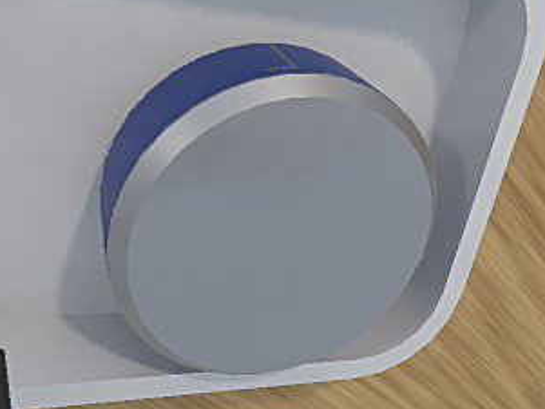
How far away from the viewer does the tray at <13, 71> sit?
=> 0.147 meters.
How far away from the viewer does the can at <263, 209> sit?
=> 0.145 meters.
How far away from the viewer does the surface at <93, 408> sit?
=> 0.209 meters.
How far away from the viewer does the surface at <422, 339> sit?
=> 0.197 meters.
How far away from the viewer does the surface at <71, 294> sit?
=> 0.182 meters.
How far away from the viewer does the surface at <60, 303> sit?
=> 0.183 meters.
